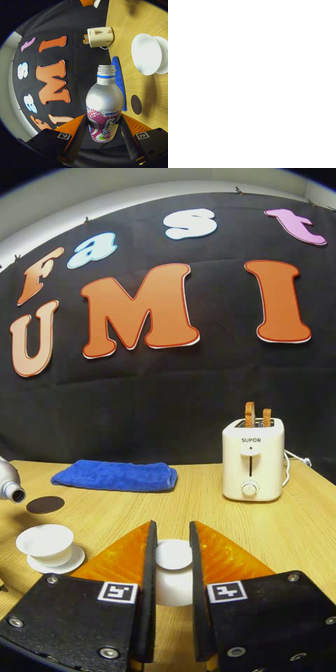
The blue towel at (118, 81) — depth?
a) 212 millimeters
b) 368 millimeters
b) 368 millimeters
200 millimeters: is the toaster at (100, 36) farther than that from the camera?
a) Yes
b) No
a) Yes
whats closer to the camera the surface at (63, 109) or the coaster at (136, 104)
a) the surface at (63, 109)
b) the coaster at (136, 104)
b) the coaster at (136, 104)
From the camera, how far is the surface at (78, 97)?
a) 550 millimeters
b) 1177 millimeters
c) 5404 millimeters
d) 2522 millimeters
a) 550 millimeters
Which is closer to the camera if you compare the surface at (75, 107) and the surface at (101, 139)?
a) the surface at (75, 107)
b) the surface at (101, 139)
b) the surface at (101, 139)
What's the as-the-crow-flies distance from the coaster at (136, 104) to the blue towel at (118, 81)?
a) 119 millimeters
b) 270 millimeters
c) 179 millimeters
c) 179 millimeters
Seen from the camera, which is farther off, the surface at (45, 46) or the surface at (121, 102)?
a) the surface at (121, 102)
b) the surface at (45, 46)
b) the surface at (45, 46)
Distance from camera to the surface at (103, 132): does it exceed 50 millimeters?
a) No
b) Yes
b) Yes
